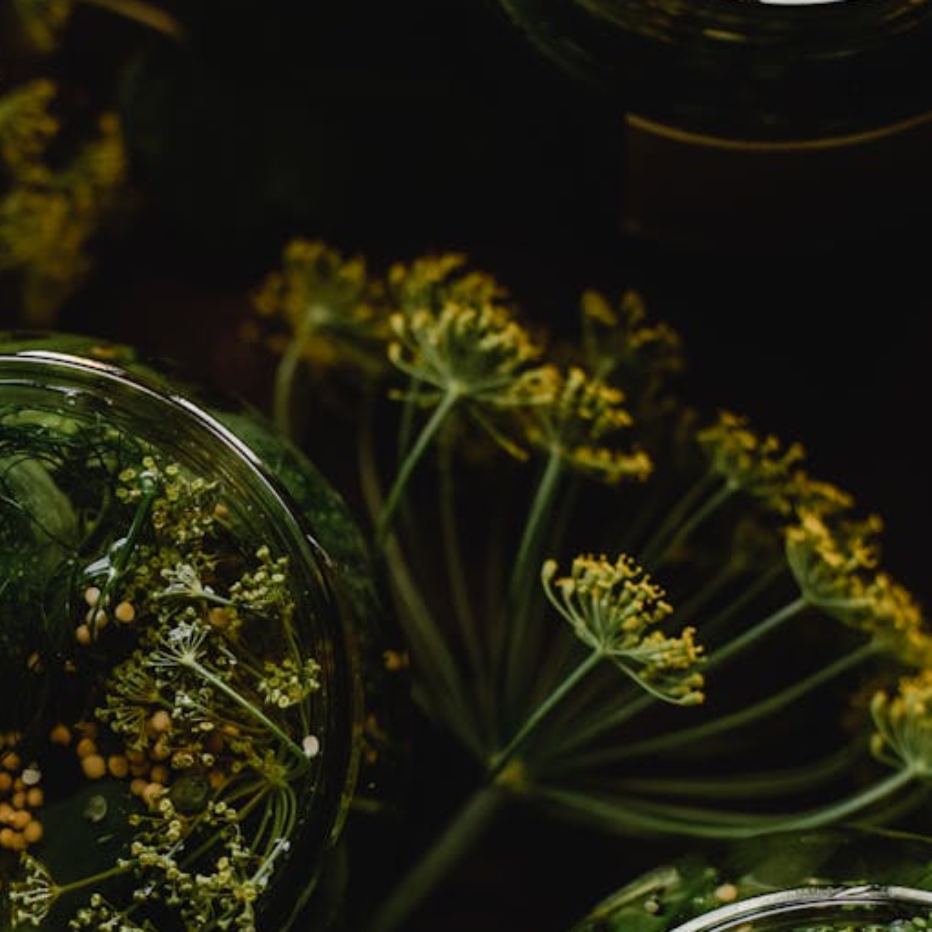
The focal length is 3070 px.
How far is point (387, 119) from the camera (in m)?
0.42
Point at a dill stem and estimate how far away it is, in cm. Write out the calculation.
Position in the image: (411, 464)
Endpoints: (376, 544), (451, 393)
Size in pixels = sqrt((451 - 376)^2 + (544 - 393)^2) = 169 px
Actual size: about 2.0 cm
Depth = focal length * actual size / size in pixels = 3070 * 2.0 / 169 = 36.3 cm
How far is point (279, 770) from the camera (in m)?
0.35
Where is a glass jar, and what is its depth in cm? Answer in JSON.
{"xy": [10, 726], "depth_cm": 34.9}
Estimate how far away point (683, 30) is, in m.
0.37
